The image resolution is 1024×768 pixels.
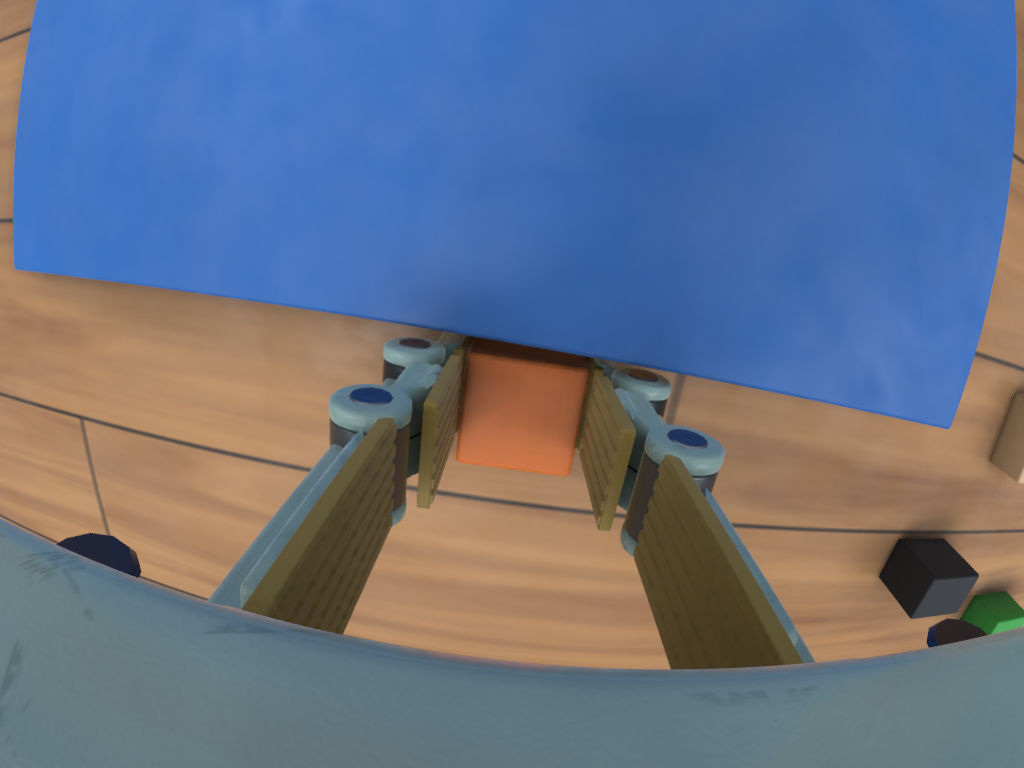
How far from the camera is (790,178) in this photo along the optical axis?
13.7 cm

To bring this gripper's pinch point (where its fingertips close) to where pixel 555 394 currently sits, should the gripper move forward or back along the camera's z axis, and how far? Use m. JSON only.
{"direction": "back", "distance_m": 0.019}

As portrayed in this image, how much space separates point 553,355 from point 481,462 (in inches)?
1.85

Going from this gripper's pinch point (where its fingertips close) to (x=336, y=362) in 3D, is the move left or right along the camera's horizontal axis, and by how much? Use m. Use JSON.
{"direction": "left", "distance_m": 0.084}

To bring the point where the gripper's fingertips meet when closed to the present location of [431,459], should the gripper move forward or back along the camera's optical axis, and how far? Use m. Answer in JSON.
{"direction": "back", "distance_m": 0.064}

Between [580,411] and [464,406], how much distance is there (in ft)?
0.134

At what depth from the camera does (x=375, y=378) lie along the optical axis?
233 mm

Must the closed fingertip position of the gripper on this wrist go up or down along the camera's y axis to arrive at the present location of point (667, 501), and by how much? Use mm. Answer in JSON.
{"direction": "down", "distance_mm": 26}

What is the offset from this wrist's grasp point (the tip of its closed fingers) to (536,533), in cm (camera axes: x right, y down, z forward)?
(0.8, 7.5, 5.9)

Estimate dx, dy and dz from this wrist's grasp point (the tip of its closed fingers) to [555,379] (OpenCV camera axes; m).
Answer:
(0.011, -0.002, -0.021)

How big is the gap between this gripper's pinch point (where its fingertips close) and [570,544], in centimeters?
10.6

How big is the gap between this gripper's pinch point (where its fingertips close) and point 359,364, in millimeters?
80

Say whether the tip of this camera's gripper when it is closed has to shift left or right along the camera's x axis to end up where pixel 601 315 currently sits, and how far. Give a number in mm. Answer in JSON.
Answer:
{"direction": "right", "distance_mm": 24}

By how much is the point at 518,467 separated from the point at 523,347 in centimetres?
4.4

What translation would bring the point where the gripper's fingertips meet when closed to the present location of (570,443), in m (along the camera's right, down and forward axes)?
(0.017, 0.021, -0.013)

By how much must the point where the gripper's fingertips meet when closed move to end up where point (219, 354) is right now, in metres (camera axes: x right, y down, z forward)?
(-0.148, -0.015, 0.031)

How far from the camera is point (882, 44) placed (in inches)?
4.54

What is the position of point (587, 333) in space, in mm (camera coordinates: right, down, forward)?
(24, -16, 163)

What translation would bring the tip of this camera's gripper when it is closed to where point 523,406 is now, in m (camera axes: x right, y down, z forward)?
(0.000, 0.007, -0.017)

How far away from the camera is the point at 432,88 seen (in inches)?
5.73
